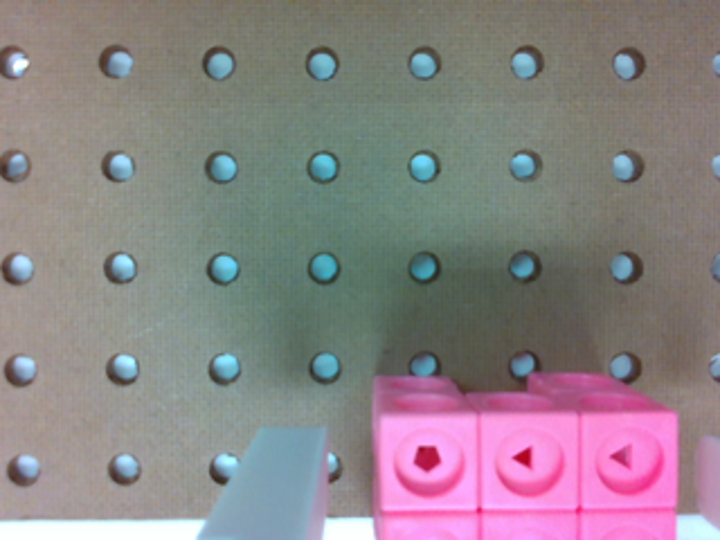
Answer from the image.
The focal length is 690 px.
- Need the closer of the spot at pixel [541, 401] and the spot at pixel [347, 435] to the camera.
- The spot at pixel [541, 401]
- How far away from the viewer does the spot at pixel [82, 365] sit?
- 6.8 inches
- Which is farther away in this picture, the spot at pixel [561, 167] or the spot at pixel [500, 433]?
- The spot at pixel [561, 167]
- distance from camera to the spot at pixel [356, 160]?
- 6.8 inches
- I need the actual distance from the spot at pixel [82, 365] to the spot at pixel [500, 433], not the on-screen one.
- 4.1 inches
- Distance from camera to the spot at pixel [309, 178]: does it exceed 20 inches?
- No
